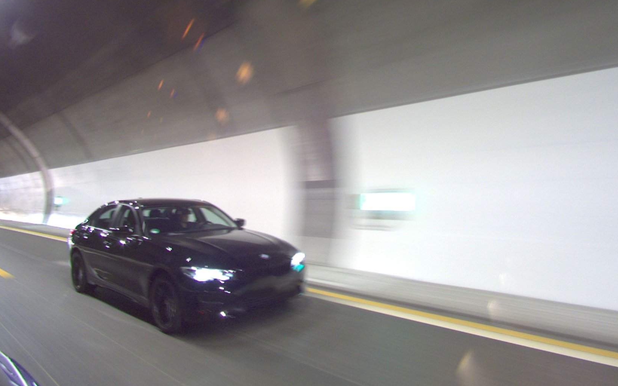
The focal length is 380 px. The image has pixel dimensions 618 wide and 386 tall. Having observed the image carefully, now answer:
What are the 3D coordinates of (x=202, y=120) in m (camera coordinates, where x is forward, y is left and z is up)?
(10.43, 2.93, 1.95)

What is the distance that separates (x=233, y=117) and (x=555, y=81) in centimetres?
699

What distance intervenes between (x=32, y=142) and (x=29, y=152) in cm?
180

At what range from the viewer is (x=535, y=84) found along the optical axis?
17.2 ft

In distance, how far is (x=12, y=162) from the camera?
24709mm

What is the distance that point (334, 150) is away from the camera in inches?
308

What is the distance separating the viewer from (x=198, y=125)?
419 inches

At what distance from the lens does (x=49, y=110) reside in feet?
52.9

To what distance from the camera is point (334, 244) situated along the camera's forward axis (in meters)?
7.77

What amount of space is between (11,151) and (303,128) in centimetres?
2352

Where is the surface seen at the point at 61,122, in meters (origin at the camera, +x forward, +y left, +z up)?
(16.24, 10.47, 2.90)

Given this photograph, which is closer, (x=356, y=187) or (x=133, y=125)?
(x=356, y=187)

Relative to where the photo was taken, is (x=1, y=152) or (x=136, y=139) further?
(x=1, y=152)

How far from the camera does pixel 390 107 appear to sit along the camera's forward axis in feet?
22.1

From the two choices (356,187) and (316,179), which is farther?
(316,179)

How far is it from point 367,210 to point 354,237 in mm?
583

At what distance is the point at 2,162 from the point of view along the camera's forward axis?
26.1m

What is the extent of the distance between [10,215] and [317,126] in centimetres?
2889

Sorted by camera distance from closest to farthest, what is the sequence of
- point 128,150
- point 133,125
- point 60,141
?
1. point 133,125
2. point 128,150
3. point 60,141

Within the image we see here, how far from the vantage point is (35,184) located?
2338 cm

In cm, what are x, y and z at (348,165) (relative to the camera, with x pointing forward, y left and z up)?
(764, -81, 54)

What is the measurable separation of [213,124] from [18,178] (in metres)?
22.7

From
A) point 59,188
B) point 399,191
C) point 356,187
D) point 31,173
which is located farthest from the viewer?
point 31,173
